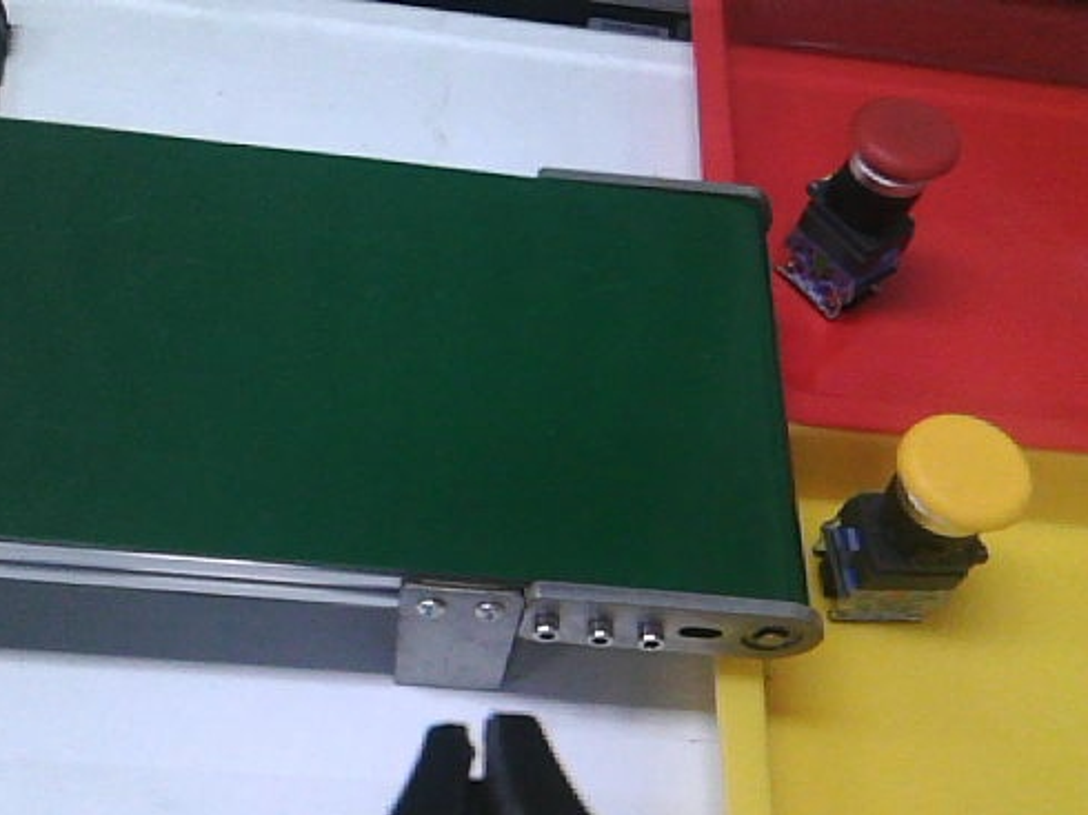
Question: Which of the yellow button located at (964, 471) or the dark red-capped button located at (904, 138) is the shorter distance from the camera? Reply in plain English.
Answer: The yellow button is in front.

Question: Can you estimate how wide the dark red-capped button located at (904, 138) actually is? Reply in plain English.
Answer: 0.036 m

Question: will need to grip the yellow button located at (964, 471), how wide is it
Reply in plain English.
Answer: Somewhere near 0.036 m.

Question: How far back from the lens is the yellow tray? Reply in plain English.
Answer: Roughly 0.337 m.

